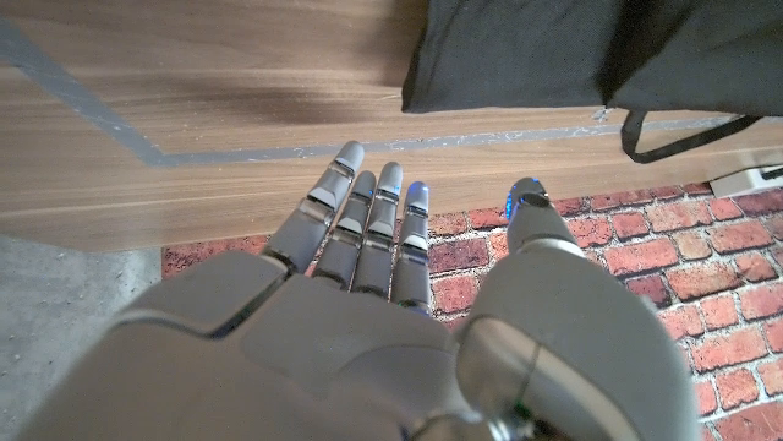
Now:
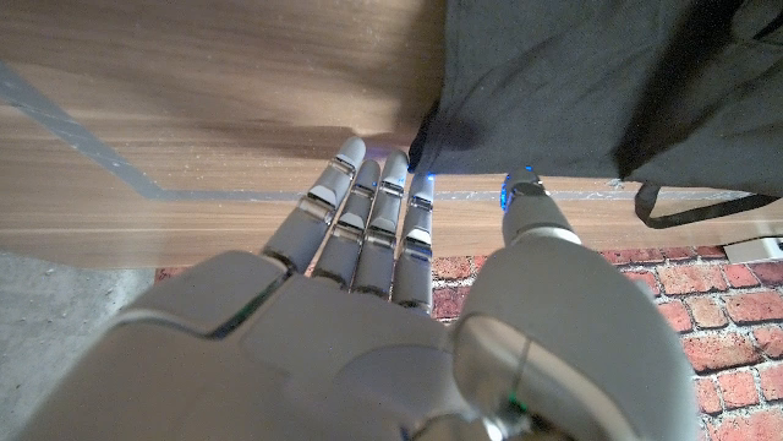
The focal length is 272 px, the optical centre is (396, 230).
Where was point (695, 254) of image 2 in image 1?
[682, 191]
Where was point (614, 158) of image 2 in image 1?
[596, 84]
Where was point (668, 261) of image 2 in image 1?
[656, 200]
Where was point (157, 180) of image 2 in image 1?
[157, 144]
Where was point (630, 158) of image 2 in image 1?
[611, 79]
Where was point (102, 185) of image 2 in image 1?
[104, 153]
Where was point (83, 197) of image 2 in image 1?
[87, 169]
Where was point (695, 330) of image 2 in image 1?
[681, 262]
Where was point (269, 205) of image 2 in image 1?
[268, 165]
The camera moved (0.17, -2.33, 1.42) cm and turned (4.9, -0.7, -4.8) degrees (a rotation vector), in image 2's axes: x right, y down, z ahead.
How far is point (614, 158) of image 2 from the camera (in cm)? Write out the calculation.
Match in image 1: (596, 84)
Lens distortion: small, but non-square pixels can throw off triangulation
Estimated depth ≈ 20.2 cm
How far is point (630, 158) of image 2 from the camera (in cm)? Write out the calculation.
Match in image 1: (611, 79)
Lens distortion: small, but non-square pixels can throw off triangulation
Estimated depth ≈ 20.0 cm
